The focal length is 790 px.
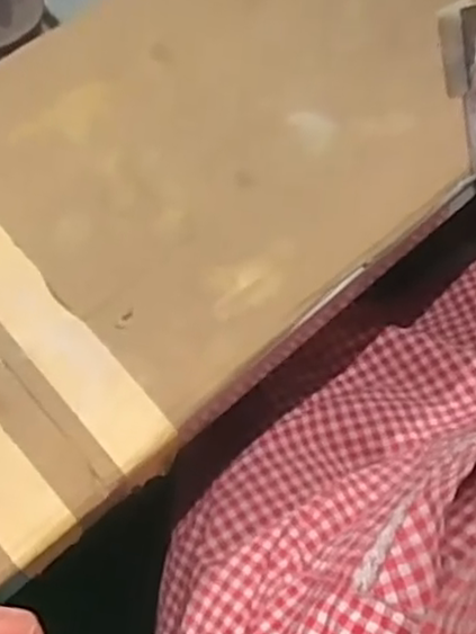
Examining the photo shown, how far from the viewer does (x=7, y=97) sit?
1.520 ft

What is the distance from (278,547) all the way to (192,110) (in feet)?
0.852

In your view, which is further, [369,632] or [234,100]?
[234,100]

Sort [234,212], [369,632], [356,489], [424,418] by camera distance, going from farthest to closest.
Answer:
1. [424,418]
2. [356,489]
3. [234,212]
4. [369,632]

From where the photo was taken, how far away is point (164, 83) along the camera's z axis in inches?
18.60

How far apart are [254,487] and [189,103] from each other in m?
0.237

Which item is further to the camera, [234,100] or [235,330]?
[234,100]

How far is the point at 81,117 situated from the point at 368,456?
283mm

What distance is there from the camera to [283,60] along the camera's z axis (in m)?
0.485

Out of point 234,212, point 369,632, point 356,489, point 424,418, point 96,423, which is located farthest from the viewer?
point 424,418

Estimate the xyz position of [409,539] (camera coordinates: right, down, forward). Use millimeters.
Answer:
(77, 101, 363)

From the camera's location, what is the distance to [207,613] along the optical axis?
1.469 feet

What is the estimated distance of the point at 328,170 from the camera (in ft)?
1.501

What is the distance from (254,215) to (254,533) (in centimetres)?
18.9

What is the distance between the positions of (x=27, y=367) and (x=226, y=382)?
0.333ft

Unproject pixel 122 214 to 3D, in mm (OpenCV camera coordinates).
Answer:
(-64, -56, 431)

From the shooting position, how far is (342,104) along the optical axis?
1.554ft

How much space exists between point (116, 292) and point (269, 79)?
0.165 metres

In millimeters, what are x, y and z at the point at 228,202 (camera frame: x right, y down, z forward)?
(-5, -64, 445)

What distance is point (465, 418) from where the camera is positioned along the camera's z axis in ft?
1.760

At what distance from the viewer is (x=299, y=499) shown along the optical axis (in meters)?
0.489

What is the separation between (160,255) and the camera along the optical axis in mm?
426
